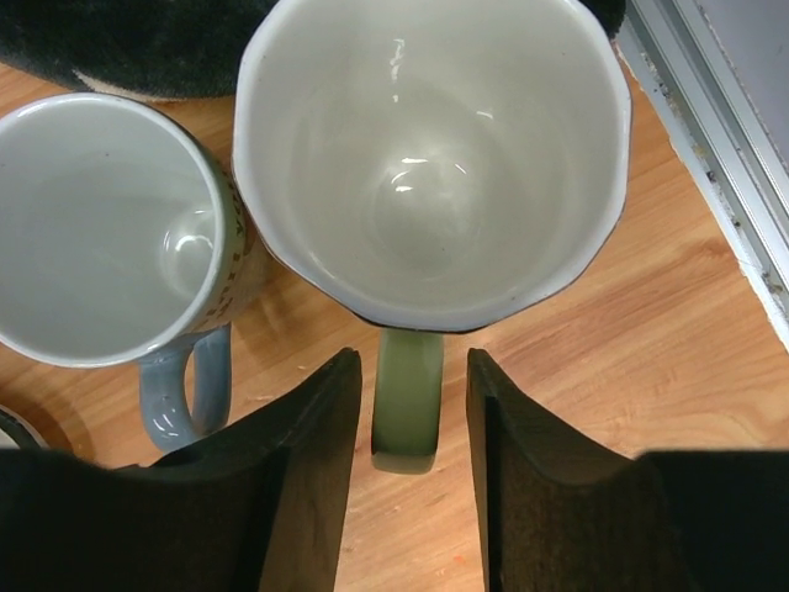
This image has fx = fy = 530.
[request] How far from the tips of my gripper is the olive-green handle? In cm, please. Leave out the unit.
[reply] 2.8
